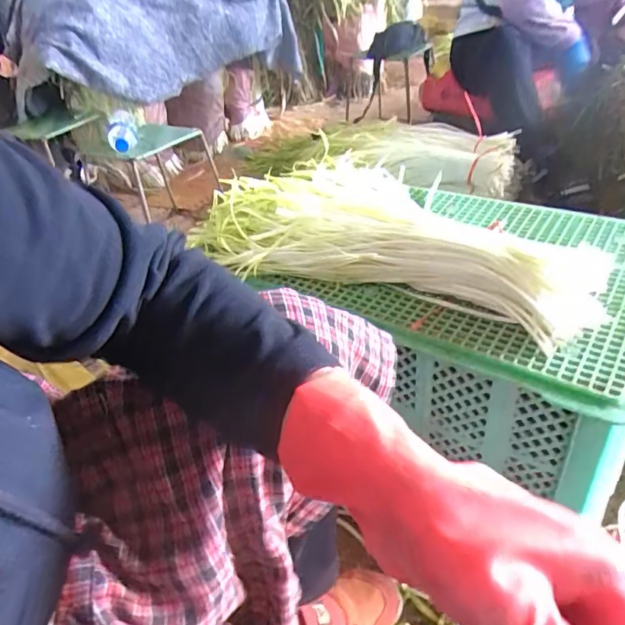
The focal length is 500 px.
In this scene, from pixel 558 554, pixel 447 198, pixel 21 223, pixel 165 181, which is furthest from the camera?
pixel 165 181

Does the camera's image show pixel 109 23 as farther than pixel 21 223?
Yes

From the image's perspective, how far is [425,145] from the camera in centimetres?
145.3

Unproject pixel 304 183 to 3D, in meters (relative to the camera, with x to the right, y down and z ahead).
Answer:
(-0.014, -0.229, 0.887)

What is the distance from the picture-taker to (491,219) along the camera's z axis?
2.677ft

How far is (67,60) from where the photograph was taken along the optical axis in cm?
152.6

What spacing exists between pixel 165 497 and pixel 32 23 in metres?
1.852

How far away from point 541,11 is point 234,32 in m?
1.160

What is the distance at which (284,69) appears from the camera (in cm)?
254.1

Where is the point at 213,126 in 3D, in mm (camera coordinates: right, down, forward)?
(-440, -828, 2229)

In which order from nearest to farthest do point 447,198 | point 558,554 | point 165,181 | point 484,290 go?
point 558,554
point 484,290
point 447,198
point 165,181

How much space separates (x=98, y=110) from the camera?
174.9cm

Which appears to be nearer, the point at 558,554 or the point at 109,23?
the point at 558,554

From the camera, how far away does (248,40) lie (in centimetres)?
209.4

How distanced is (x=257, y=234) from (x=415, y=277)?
259mm

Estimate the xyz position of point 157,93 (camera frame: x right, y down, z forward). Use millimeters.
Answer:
(-534, -754, 1720)

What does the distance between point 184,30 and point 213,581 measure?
203.3 centimetres

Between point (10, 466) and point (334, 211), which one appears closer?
point (10, 466)

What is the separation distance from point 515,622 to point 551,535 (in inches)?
1.30

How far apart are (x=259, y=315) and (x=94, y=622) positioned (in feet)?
0.718

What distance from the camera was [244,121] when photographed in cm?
241.0

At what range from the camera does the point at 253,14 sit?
210.6 centimetres

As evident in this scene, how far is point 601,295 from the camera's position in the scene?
592mm
